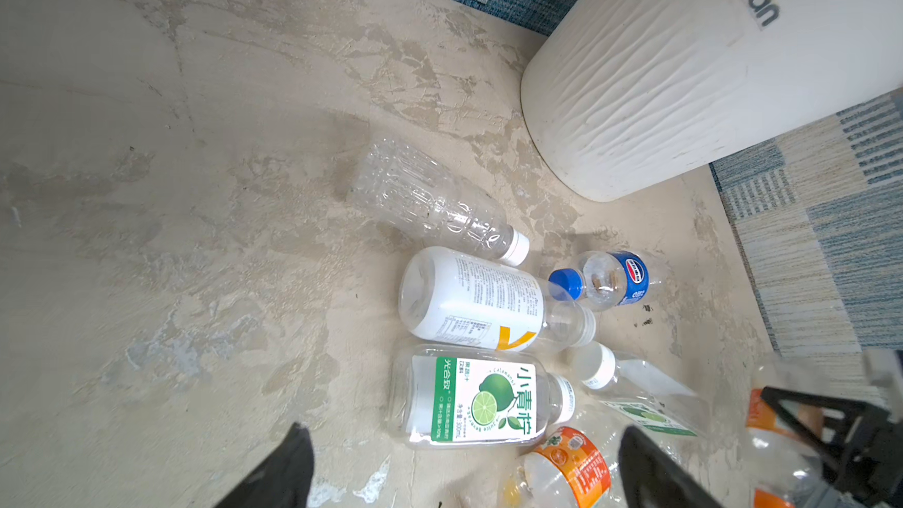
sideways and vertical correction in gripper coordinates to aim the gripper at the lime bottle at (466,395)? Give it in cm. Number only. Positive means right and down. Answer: [-0.2, 11.7]
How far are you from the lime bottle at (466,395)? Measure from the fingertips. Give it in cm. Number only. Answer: 16.6
